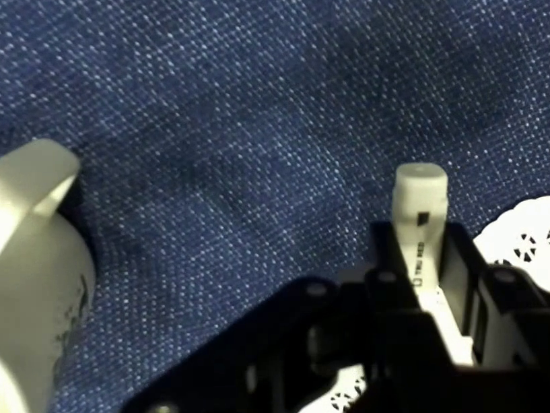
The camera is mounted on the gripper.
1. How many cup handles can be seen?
Just one.
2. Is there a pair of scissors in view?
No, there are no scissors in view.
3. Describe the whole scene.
A black gripper holds a white, pen-like object with dark printing above a blue, denim-like cloth. A pale cup with a handle is partly visible at the left edge. White, lacy paper with cut-out patterns shows near the right edge and at the bottom.
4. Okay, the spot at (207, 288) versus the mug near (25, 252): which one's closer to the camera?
mug near (25, 252)
